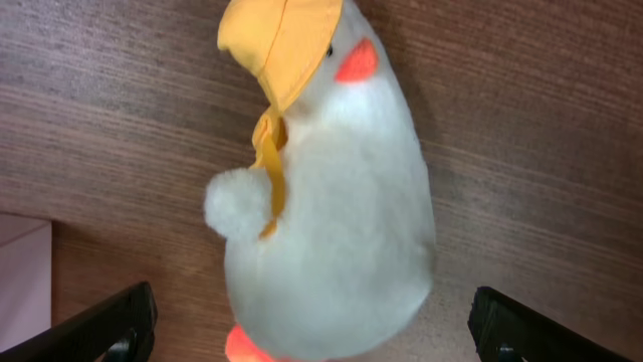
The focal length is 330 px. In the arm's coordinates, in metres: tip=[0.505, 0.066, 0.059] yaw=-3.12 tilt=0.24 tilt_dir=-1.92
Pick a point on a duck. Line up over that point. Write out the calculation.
Duck: pixel (319, 214)
Spot straight below the gripper: (317, 299)
Offset right in the image ≈ 0.001 m
Offset up in the image ≈ 0.024 m
Image right, in the arm's axes = (cos(yaw), sin(yaw)) = (cos(-3.12), sin(-3.12)) = (-1.000, -0.022)
Image up, in the arm's axes = (-sin(yaw), cos(yaw)) = (0.022, -1.000)
Move = offset right × image right + offset up × image up = 0.001 × (-1.000, -0.022) + 0.024 × (0.022, -1.000) = (0.000, -0.024) m
Target = tip + move = (0.505, 0.066) + (0.000, -0.024) = (0.505, 0.042) m
Distance to move = √(0.000² + (-0.024)²) = 0.024 m
Lined up to begin with (within 0.02 m)? 0.024 ≥ 0.02, so no
